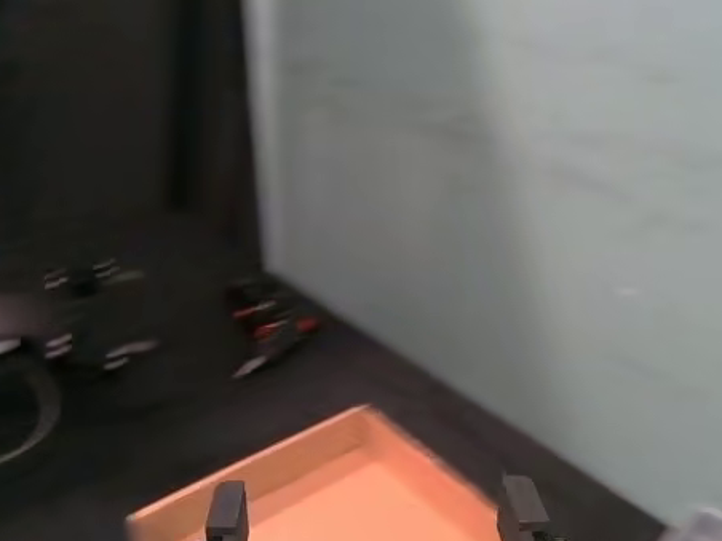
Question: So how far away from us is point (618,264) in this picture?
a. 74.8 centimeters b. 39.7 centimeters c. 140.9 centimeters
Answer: a. 74.8 centimeters

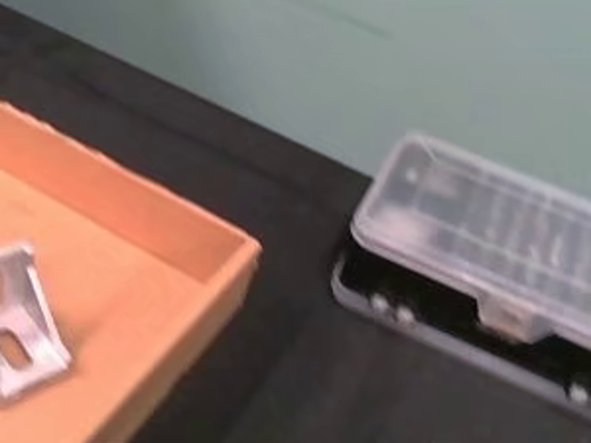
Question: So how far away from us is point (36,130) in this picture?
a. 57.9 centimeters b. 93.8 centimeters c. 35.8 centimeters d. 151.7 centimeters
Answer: c. 35.8 centimeters

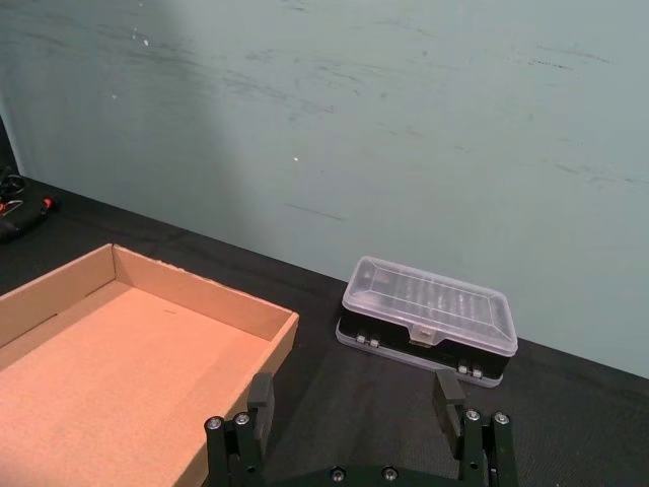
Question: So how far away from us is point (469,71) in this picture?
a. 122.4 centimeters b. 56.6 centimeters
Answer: b. 56.6 centimeters

